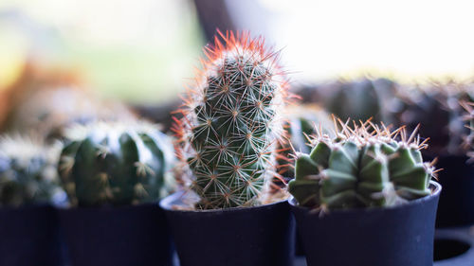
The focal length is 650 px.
Operator: From the camera, how far is the cactus crown at column 233, row 123?
a. 27.2 cm
b. 13.4 cm
Robot: a.
Operator: Depth reading at the plant pot at column 117, row 236?
a. 31.3 cm
b. 53.2 cm
Robot: a.
Operator: does point column 332, row 197 sit further than 47 cm away from the lens
a. No
b. Yes
Robot: a.
Operator: Checking: how far is point column 447, row 188 from my camera right now?
a. 31.2 cm
b. 65.2 cm
Robot: a.
Operator: I'd like the distance from the camera to point column 408, row 174.
a. 45.1 cm
b. 23.8 cm
Robot: b.
